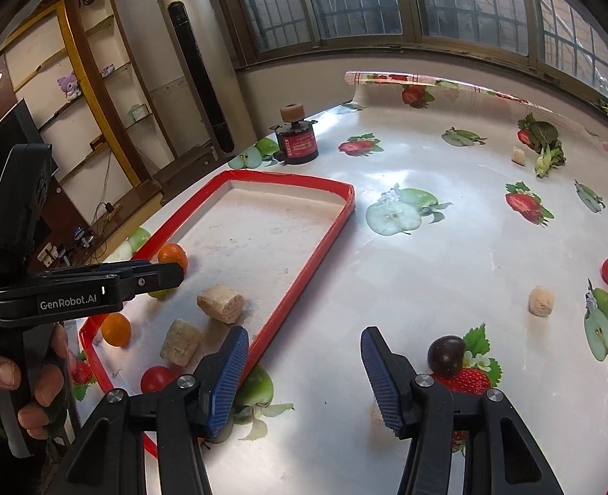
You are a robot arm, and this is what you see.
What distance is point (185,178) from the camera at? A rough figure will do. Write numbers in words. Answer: One thousand two hundred ninety-eight millimetres
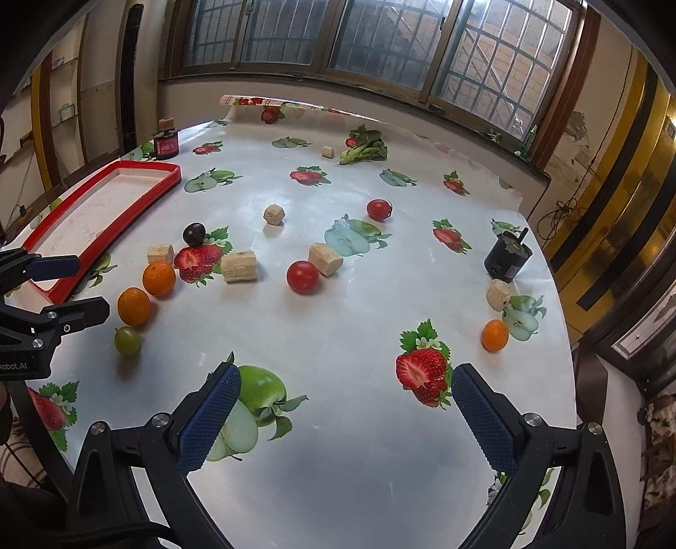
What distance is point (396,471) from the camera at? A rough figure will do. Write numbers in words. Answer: One hundred sixty-six millimetres
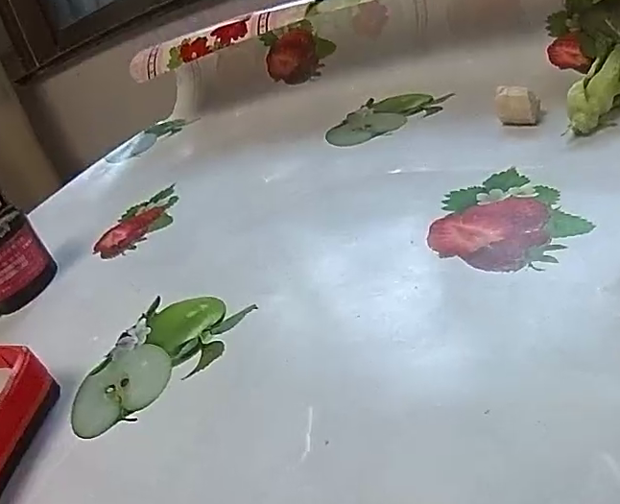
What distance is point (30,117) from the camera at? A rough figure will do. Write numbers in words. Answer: Two thousand thirty-six millimetres
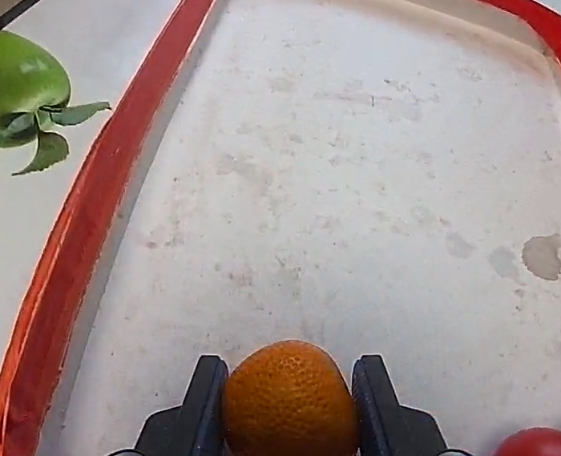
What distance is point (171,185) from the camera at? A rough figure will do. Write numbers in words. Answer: One hundred sixty-three millimetres
